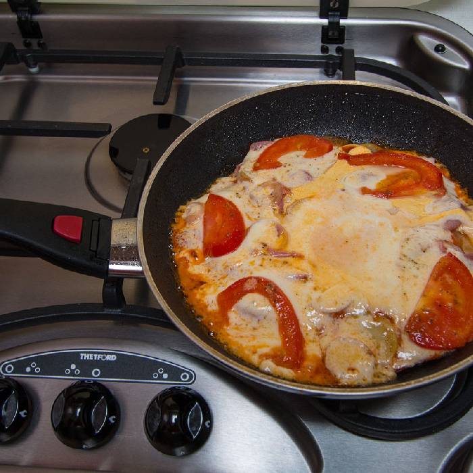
Exceeds 80 millimetres in width: the black control knob near 85,415?

Nope.

How big is the round metal burner plate near 111,174 along its longest side? No need to be exact.

It comes to about 83 millimetres.

I'm trying to tell which is farther from the camera, the round metal burner plate near 111,174 or the black control knob near 85,415.

It's the round metal burner plate.

